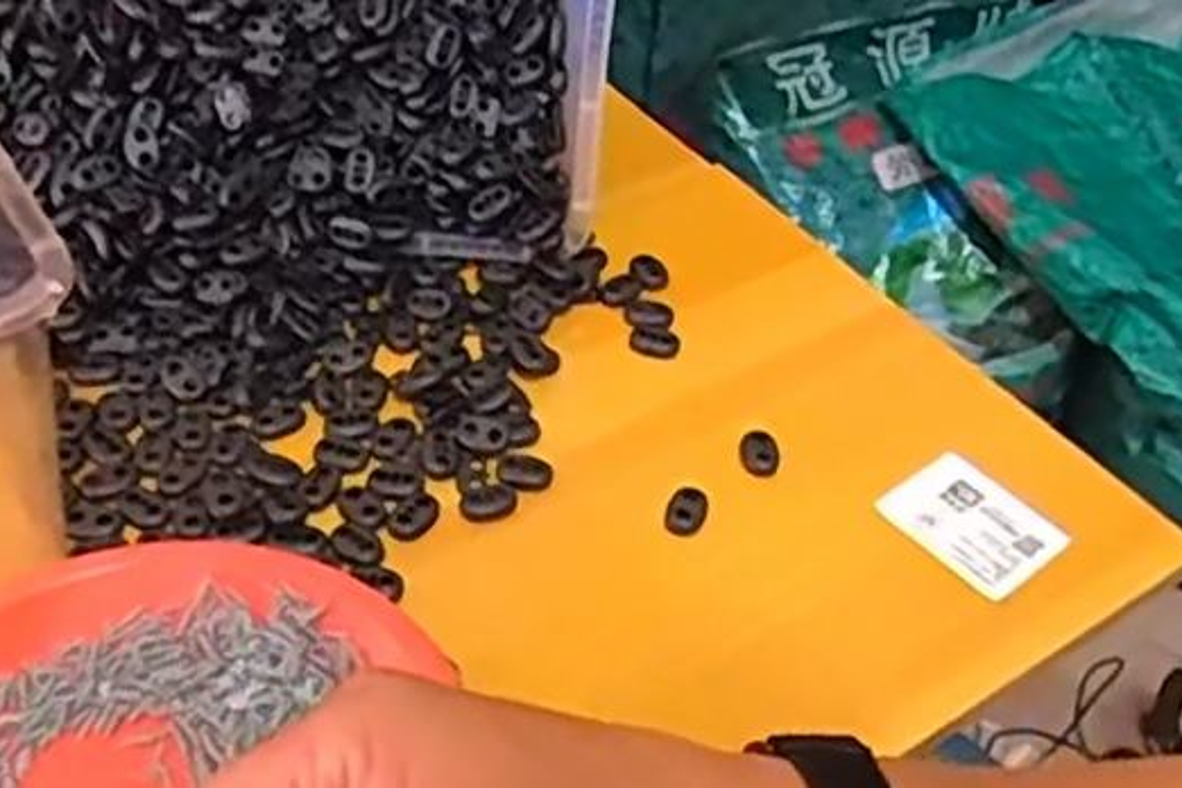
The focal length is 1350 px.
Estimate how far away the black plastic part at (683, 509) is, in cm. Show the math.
Edges: (686, 487), (686, 536)
Physical span ≈ 1.9 cm
Apparent span = 536 - 487 = 49 px
Depth = focal length × physical span / apparent span = 1350 × 1.9 / 49 = 52.3 cm
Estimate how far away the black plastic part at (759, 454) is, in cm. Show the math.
Edges: (759, 430), (759, 477)
Physical span ≈ 1.9 cm
Apparent span = 477 - 430 = 47 px
Depth = focal length × physical span / apparent span = 1350 × 1.9 / 47 = 54.6 cm
